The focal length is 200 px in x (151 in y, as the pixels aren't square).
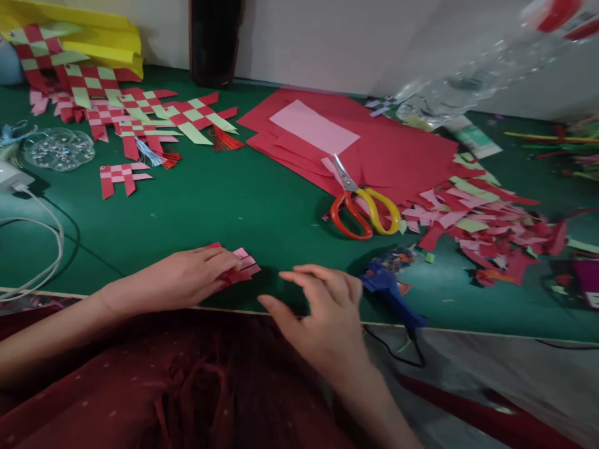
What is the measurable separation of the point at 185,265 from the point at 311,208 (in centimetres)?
23.3

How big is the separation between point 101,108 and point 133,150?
13.4 cm

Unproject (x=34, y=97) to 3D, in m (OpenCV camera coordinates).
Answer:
(-0.429, -0.290, 0.185)

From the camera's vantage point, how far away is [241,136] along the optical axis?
340 millimetres

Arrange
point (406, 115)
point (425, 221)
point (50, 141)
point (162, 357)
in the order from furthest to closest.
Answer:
point (406, 115) > point (425, 221) > point (50, 141) > point (162, 357)

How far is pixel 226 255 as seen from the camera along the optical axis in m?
0.214

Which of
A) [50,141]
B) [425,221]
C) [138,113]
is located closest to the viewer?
[50,141]

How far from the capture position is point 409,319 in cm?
33.3

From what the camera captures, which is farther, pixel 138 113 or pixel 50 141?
pixel 138 113

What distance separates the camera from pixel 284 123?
0.382 m

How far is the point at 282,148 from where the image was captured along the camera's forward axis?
362 millimetres

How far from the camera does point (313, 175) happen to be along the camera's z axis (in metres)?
0.368

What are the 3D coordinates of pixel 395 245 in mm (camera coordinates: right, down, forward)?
(137, 44, 392)

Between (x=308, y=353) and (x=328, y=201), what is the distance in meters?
0.269

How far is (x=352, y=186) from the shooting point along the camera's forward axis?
0.375 metres

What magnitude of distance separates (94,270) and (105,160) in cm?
22.7

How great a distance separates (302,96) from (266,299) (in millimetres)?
491

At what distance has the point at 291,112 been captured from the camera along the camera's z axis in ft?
1.298

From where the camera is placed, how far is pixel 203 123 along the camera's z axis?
1.027 feet

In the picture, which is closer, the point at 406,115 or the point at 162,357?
the point at 162,357

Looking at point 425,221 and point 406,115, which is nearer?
point 425,221

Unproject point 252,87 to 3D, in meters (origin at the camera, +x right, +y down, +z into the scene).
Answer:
(-0.089, -0.361, 0.381)

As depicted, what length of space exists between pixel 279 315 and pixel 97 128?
0.457 m
